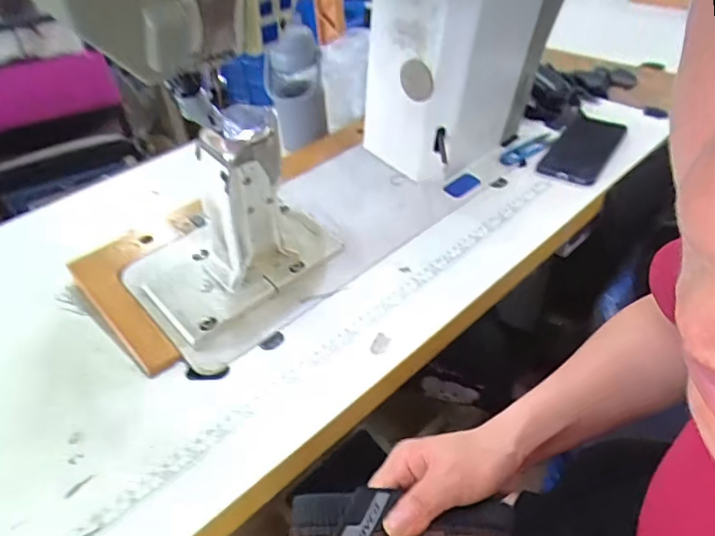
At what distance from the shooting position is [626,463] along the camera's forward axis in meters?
0.450

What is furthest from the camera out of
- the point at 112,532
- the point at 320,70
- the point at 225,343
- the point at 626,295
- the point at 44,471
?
the point at 320,70

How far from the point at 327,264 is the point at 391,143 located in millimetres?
241

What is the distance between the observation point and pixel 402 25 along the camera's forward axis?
1.887ft

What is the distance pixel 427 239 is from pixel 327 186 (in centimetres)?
15.8

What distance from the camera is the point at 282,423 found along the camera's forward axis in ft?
1.440

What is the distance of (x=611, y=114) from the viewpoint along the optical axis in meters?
0.794

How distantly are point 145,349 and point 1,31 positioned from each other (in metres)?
1.259

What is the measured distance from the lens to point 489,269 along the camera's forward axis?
1.855 feet

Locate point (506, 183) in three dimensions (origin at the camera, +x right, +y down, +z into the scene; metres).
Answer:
(0.203, -0.115, 0.700)

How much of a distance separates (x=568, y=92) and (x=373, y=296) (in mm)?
540

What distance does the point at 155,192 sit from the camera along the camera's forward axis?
2.441 feet

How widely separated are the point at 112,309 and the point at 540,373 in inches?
32.57

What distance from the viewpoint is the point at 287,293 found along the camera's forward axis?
0.549 meters

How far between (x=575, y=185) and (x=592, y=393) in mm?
359

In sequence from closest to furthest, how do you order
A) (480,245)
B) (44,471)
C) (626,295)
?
1. (44,471)
2. (480,245)
3. (626,295)

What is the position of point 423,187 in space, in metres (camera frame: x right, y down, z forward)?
(0.088, -0.108, 0.691)

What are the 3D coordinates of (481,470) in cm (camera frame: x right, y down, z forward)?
(8.6, 14.0, 35.6)

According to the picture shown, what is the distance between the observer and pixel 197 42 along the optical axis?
1.070ft

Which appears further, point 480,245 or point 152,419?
point 480,245

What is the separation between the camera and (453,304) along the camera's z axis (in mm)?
529

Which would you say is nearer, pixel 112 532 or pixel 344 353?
pixel 112 532

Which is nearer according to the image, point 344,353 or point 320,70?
point 344,353
